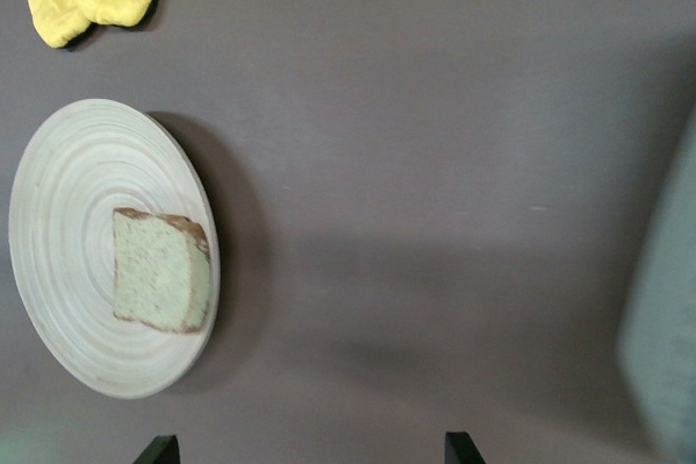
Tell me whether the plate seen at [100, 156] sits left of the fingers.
yes
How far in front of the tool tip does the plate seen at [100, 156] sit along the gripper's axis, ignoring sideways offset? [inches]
12.5 inches
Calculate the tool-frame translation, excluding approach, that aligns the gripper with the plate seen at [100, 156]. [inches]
left 9.2 inches, up 5.9 inches
